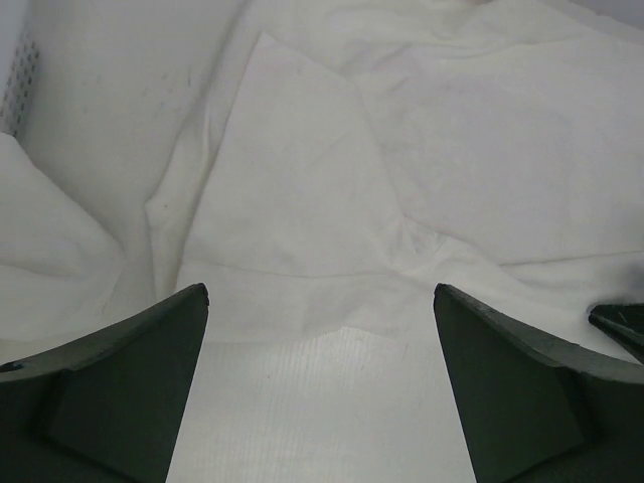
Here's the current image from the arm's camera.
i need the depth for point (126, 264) 12.1 inches
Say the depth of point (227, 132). 13.4 inches
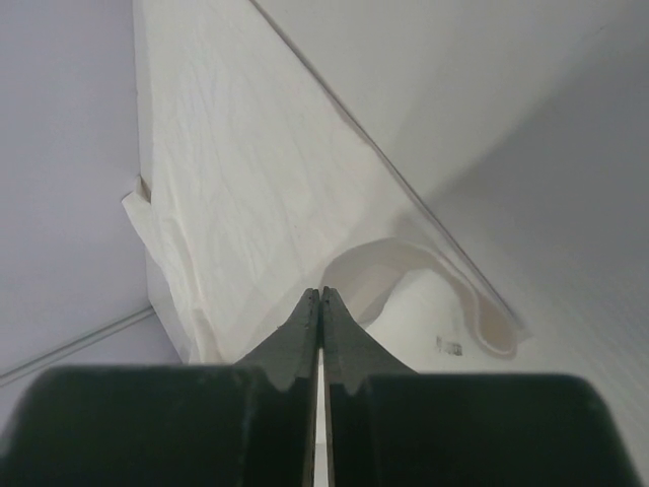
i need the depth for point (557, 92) 4.7 inches
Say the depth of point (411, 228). 7.3 inches
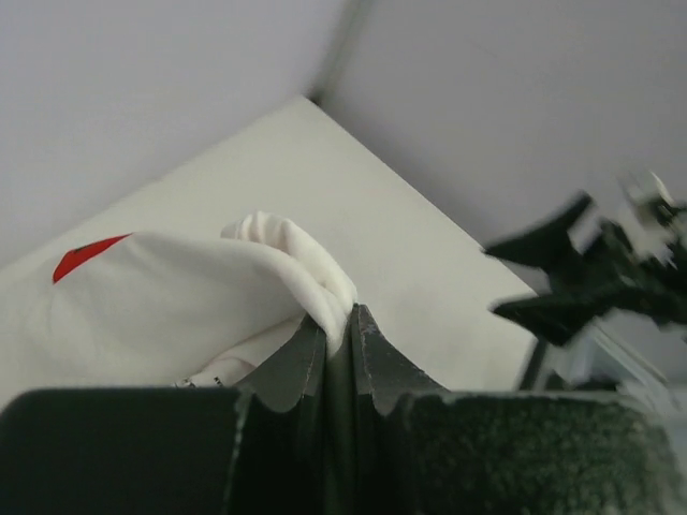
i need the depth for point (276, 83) 32.5 inches
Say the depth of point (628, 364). 36.4 inches
